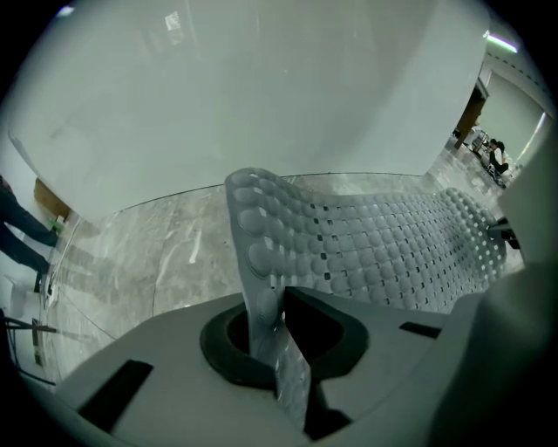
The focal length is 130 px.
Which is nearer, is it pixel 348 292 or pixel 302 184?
pixel 348 292

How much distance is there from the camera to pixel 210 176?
248mm

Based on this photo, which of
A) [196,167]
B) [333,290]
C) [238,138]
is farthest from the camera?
[196,167]

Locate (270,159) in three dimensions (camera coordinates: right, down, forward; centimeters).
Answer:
(-1.8, -12.0, 23.4)

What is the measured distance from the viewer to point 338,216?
0.212m

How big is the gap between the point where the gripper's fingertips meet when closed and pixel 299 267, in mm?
50

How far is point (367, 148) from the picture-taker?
22.1 centimetres

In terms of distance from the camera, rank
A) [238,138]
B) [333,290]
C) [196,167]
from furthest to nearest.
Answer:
[196,167], [238,138], [333,290]

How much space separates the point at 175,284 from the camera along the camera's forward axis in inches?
6.50

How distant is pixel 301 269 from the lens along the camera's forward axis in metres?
0.157

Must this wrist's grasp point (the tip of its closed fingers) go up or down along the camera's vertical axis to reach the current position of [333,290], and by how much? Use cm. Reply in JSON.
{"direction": "down", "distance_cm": 3.2}

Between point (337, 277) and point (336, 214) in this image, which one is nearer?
point (337, 277)

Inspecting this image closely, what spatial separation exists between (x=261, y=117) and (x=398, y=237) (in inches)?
11.91

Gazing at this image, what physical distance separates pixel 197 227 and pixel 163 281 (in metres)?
0.112

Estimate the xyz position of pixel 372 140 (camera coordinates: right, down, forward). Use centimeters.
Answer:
(18.4, -16.3, 20.5)

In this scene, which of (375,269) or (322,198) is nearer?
(375,269)

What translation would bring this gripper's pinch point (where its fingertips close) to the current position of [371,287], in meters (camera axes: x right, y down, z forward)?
(0.120, 0.037, 0.042)

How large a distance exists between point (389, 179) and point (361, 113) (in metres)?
0.187

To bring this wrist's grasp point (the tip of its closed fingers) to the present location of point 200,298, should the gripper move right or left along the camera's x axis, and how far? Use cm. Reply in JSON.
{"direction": "left", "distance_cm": 12.1}

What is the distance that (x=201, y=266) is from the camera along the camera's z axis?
0.592ft

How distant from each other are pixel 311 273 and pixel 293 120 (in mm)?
225

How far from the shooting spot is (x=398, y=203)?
0.223m

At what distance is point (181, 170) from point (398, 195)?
465 mm

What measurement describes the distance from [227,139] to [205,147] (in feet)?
0.140

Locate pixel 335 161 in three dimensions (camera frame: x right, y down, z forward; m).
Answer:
(0.115, -0.127, 0.249)

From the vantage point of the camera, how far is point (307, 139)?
0.671ft

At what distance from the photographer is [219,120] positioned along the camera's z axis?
16.0 cm
